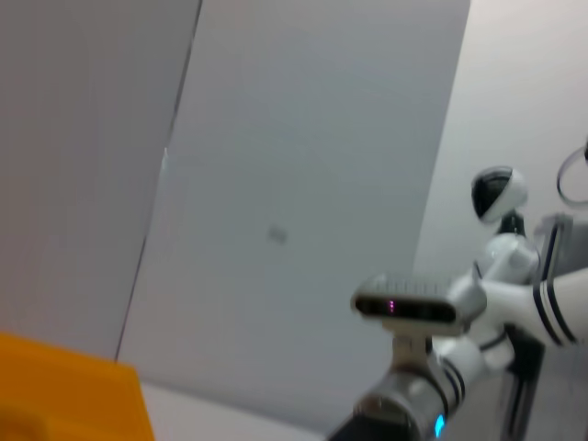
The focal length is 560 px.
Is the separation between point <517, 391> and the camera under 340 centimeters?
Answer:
yes
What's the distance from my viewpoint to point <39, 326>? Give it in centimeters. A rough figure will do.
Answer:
I'd say 65 centimeters.
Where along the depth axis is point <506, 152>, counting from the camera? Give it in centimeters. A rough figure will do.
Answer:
It's 245 centimeters away.
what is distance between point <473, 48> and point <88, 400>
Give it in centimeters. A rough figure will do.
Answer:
244 centimeters or so.
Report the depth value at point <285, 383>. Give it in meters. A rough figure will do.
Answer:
0.83 meters.
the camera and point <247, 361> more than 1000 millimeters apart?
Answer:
no
